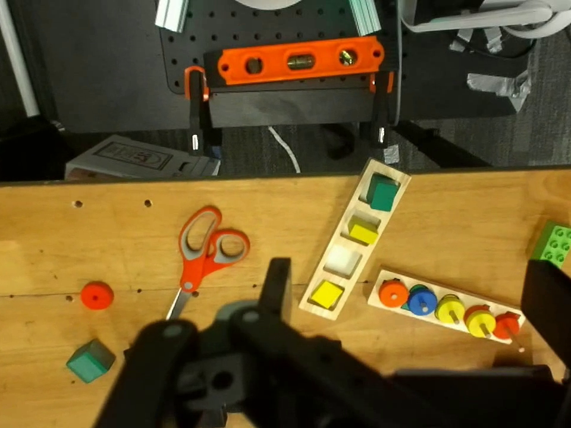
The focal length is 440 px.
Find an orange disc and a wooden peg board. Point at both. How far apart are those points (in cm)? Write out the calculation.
Orange disc: at (97, 295), depth: about 55.5 cm
Wooden peg board: at (358, 208), depth: about 53.0 cm
Offset in the image plane: about 34.9 cm
Depth offset = 55.5 - 53.0 = 2.5 cm
Distance = sqrt(offset in the image plane^2 + depth offset^2) = sqrt(34.9^2 + 2.5^2) = 35.0 cm
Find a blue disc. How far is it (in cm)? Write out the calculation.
Position in the image: (422, 301)
Edges: (408, 305), (436, 298)
Size in the image = sqrt((436 - 408)^2 + (305 - 298)^2) = 29 px
True size: about 3.6 cm
Distance = focal length * true size / size in the image = 440 * 3.6 / 29 = 54.6 cm
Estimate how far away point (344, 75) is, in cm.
53.8
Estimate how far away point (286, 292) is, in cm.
13.5
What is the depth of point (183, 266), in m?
0.546
